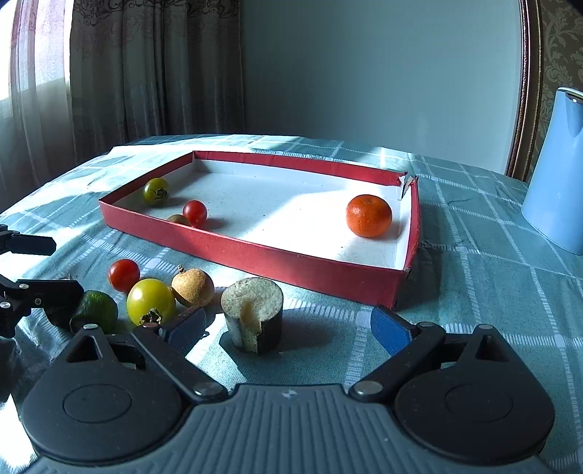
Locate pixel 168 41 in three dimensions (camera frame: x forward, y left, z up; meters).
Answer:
(0.779, 0.470, 0.791)

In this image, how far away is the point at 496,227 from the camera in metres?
0.275

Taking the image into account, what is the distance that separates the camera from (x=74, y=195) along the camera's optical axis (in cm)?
35.3

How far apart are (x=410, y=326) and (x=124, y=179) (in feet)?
1.532

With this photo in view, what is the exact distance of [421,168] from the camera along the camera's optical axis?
43.7 cm

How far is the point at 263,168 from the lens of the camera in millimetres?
364

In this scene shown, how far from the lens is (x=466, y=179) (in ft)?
1.358

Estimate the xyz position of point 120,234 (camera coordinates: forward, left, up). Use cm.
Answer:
(25.8, 18.2, 0.9)

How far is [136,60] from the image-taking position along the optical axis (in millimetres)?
693

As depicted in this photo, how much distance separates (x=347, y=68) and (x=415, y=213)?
3.170 ft

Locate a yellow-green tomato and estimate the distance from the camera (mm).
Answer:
(150, 301), 149 mm

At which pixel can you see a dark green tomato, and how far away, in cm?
(156, 190), 29.2 cm

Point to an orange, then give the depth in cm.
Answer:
[369, 215], 23.4 cm

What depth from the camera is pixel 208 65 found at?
3.346ft

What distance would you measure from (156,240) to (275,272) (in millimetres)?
124

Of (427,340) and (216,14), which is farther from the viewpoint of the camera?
(216,14)

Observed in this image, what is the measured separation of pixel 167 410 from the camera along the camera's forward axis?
4.5 cm

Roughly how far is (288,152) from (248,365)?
38.9 cm

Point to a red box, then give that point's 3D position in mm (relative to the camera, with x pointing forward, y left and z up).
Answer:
(277,255), at (183, 7, -9)

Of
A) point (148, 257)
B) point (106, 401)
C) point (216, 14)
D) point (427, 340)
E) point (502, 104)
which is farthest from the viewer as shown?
point (216, 14)

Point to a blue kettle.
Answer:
[558,168]

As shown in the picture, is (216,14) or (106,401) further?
(216,14)

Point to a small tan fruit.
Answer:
(179, 220)
